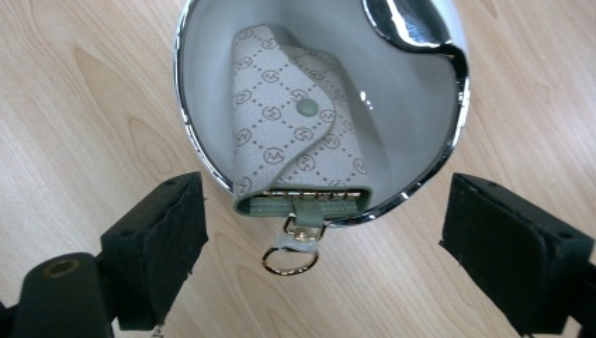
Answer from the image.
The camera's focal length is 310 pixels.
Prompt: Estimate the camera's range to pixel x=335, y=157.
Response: 13.9 centimetres

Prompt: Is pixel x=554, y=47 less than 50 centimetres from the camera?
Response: yes

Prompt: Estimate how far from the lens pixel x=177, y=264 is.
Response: 7.9 centimetres

